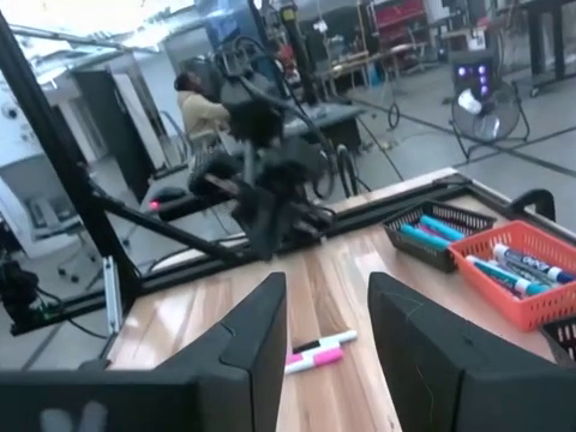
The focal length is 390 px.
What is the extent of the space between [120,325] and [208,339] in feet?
2.449

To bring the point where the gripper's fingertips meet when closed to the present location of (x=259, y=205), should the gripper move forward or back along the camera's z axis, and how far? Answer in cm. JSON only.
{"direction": "forward", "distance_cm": 33.4}

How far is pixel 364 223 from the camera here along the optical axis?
800 millimetres

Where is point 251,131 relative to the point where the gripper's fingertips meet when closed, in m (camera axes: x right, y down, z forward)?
(-0.056, -0.122, 0.367)

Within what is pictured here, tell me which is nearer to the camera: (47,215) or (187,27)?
(47,215)

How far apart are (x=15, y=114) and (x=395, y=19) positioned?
3.947 m

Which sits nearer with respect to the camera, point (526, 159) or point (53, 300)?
point (53, 300)

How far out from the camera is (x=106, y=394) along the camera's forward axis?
0.119 feet

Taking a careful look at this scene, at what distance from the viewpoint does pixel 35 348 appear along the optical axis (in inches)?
94.85

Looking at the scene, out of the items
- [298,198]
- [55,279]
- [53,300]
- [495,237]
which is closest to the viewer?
[298,198]

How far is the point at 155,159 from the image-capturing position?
4311mm

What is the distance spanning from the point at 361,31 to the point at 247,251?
4149 millimetres

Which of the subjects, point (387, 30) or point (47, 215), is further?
point (387, 30)

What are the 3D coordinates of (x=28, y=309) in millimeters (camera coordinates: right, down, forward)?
(-549, 197, 821)

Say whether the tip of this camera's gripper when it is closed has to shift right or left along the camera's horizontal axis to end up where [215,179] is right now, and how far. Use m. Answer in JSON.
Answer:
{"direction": "left", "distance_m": 0.091}

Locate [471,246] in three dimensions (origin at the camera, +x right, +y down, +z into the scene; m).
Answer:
(0.258, 0.043, 0.546)

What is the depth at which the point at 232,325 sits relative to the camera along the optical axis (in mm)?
74

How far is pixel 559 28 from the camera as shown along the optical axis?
12.492 feet

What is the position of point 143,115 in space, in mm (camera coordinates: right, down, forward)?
(-1534, -1063, 4146)

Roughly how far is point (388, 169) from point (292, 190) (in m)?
3.084

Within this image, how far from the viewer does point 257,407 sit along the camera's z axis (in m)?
0.063

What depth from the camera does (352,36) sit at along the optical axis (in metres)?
4.297

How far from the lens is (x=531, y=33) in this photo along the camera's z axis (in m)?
3.871

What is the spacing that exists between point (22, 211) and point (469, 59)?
4253 millimetres

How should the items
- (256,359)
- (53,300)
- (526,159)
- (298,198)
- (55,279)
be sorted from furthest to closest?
(55,279) > (526,159) > (53,300) > (298,198) > (256,359)

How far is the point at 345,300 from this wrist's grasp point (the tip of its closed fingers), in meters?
0.506

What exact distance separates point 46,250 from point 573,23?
5842 mm
